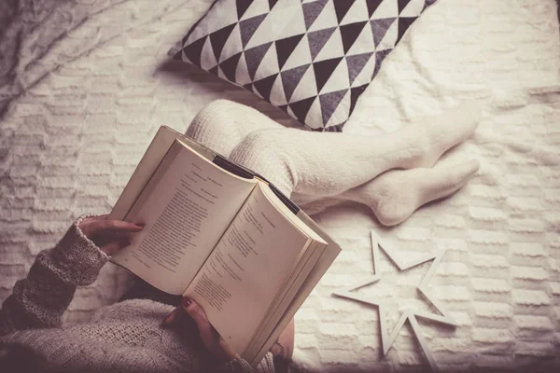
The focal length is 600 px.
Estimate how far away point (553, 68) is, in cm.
111.1
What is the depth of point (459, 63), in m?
1.141
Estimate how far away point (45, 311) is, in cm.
84.9
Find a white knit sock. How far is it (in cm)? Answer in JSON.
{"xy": [343, 156], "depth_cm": 98.0}
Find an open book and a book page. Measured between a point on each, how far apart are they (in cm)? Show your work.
Open book: at (221, 241), depth ≈ 81.0 cm
Book page: at (246, 269), depth ≈ 77.5 cm
Gap in the image plane ≈ 4.8 cm
Depth gap = 81.0 - 77.5 = 3.5 cm
Straight-line distance = √(gap in the image plane² + depth gap²) = √(4.8² + 3.5²) = 5.9 cm
